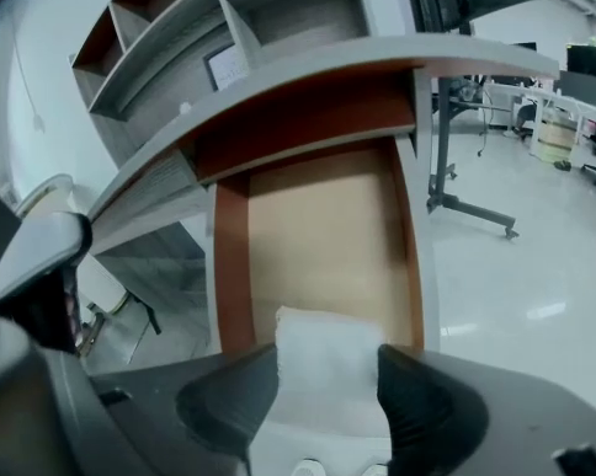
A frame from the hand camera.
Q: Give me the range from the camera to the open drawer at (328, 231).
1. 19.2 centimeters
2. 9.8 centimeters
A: 1
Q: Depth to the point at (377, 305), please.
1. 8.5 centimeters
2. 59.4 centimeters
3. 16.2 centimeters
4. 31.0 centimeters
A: 3
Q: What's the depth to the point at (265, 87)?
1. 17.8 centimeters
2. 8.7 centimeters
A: 2
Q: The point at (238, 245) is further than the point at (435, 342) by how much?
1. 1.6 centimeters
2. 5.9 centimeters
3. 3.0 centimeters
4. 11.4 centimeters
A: 4
